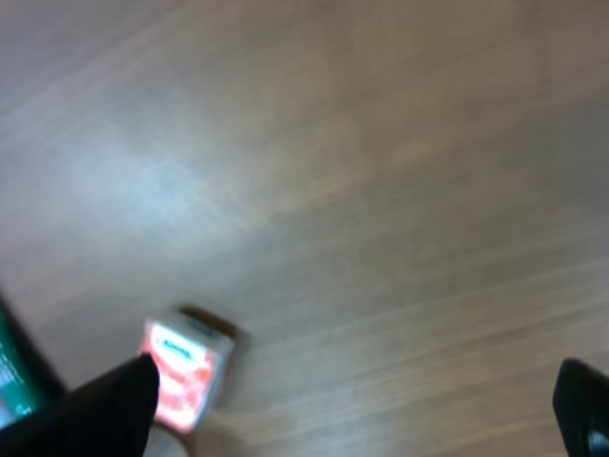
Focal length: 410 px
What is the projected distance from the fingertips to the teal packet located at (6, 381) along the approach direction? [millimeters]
170 mm.
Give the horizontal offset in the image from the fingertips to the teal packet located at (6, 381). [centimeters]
27.8 cm to the left.
